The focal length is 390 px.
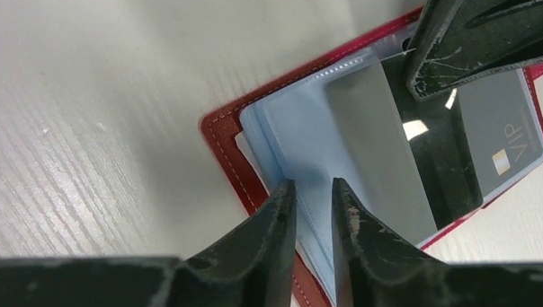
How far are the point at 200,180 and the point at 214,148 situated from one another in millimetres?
13

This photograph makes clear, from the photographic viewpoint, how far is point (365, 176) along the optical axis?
15.8cm

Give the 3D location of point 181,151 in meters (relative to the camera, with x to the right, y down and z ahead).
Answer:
(-0.033, -0.001, 0.148)

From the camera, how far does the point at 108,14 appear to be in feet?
0.451

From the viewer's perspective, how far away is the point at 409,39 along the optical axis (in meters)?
0.161

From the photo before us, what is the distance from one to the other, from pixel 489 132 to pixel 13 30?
192mm

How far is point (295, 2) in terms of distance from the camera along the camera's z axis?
0.154 metres

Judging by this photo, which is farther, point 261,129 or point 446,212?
point 446,212

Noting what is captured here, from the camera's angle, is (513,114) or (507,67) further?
(513,114)

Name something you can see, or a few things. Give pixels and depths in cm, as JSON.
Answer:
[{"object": "dark VIP card", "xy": [506, 148], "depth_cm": 17.7}, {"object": "card holder", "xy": [227, 143], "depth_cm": 15.1}]

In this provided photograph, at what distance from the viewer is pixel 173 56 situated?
14.4 centimetres

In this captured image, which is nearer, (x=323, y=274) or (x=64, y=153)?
(x=64, y=153)

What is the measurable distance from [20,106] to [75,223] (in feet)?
0.138

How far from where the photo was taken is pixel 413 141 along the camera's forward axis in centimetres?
16.2

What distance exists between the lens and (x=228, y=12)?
14.8 centimetres

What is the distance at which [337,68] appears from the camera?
0.151 metres

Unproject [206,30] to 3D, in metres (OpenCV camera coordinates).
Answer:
(-0.024, -0.046, 0.146)

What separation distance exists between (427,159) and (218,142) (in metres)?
0.091
